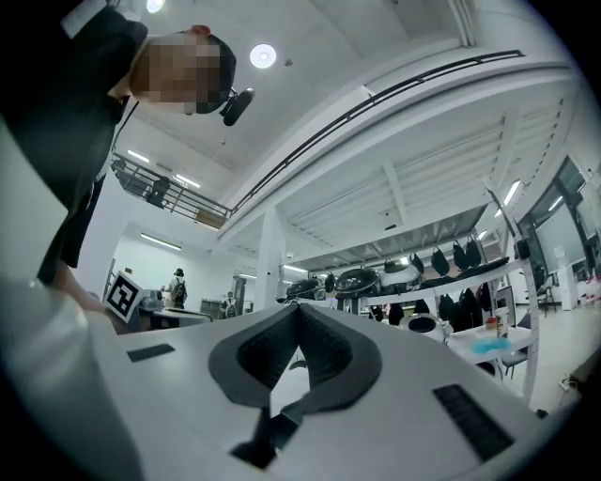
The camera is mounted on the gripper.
(1) How far would I have to move to get from point (374, 277) to point (192, 181) in a straight line in meters?
Solution: 7.22
(2) Checking: how far is point (277, 122) from my camera right now in meters?
Solution: 3.36
(3) Determine whether point (374, 277) or point (190, 182) is closer to the camera.
Solution: point (374, 277)
